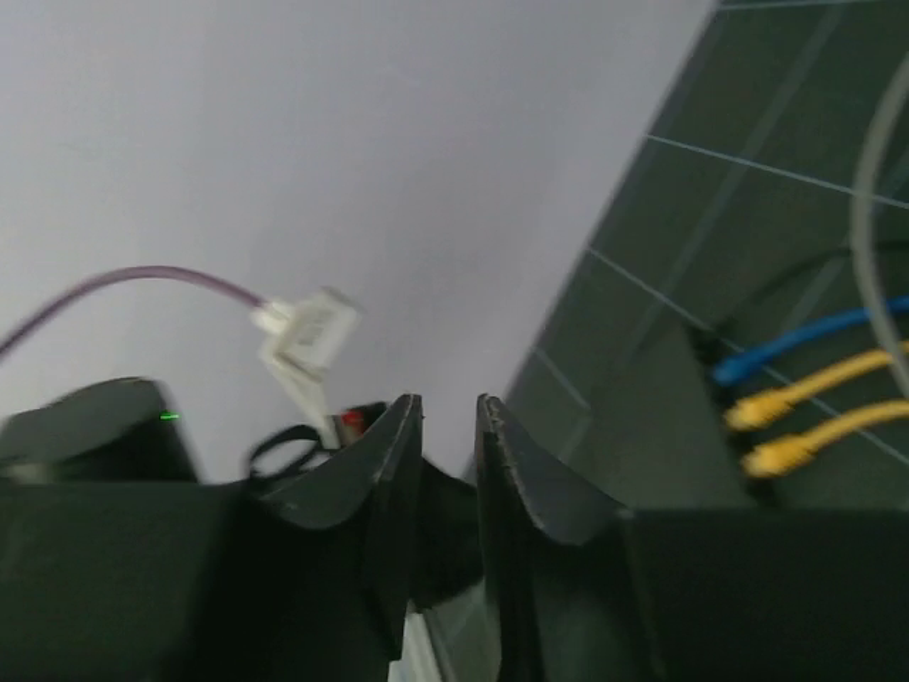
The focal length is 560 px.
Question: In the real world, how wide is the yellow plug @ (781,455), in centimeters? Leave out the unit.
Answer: 1.8

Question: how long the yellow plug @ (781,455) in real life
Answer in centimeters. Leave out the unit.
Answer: 3.5

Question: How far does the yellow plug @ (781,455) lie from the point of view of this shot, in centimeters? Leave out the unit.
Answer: 29.2

